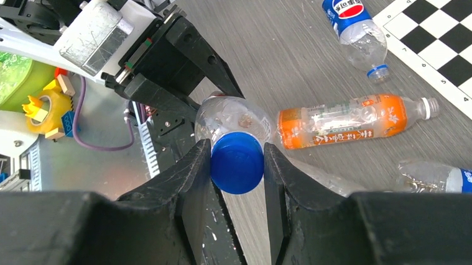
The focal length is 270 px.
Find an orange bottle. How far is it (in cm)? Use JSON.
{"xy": [344, 121], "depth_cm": 37.5}
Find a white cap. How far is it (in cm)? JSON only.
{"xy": [425, 108], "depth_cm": 35.4}
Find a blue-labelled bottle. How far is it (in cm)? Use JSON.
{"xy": [350, 13], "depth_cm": 41.6}
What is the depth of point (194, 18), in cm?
63.6
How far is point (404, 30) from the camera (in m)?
0.432
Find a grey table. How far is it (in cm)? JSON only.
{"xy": [275, 23], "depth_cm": 53.8}
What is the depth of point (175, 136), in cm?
56.0
